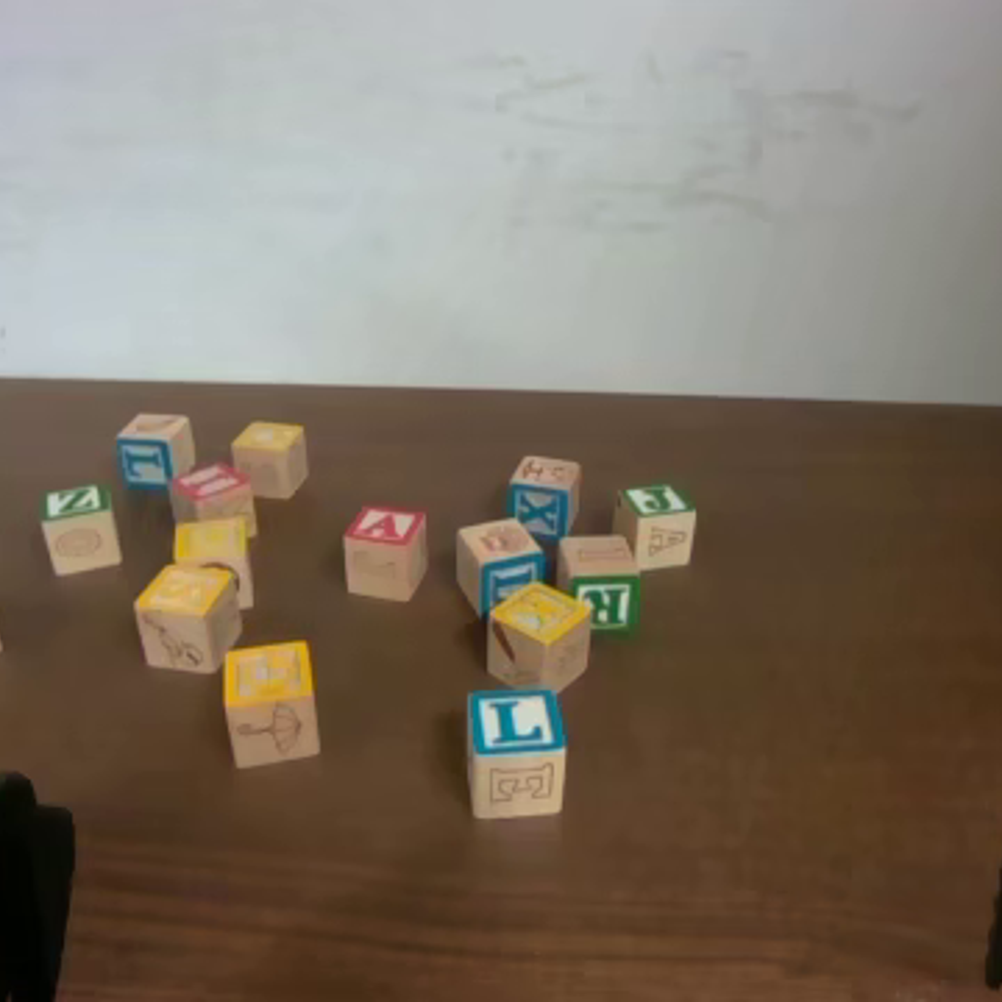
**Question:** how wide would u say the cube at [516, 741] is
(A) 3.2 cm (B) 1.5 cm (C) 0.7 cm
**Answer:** (A)

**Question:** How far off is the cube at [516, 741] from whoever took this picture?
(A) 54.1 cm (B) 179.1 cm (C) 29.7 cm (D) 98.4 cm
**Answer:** (C)

